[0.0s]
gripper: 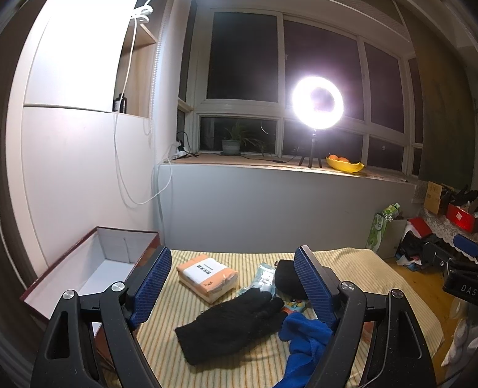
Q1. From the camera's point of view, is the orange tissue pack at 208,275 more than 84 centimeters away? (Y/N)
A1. N

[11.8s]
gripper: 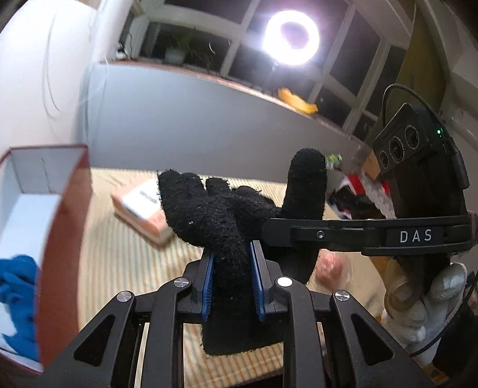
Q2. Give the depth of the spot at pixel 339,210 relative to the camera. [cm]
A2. 106.1 centimeters

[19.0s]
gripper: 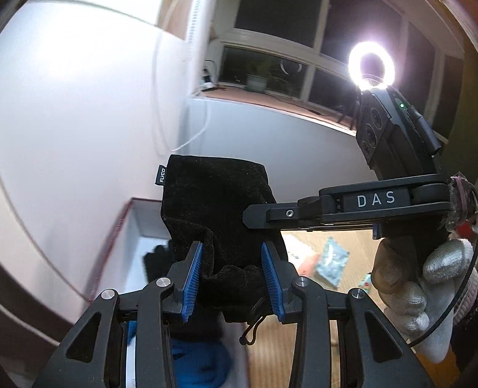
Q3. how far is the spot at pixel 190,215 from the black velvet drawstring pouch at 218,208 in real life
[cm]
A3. 2.3 centimeters

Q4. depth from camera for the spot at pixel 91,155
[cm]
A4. 16.8 centimeters

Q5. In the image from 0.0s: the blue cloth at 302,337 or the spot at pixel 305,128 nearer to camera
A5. The blue cloth at 302,337

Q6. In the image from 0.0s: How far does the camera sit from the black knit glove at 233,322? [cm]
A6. 25.5 centimeters

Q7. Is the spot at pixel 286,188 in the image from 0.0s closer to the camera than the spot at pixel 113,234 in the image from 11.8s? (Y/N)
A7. N

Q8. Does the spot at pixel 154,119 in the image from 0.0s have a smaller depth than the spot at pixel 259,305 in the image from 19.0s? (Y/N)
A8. N

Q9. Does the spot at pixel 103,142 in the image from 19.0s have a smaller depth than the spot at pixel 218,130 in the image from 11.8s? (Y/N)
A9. Y

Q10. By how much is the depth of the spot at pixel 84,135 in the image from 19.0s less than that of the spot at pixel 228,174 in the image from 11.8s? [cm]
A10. 74.7 centimeters

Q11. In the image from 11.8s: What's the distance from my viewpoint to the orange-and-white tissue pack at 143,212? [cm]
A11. 24.3 centimeters

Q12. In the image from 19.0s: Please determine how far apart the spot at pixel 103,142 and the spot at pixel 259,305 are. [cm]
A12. 24.3 centimeters

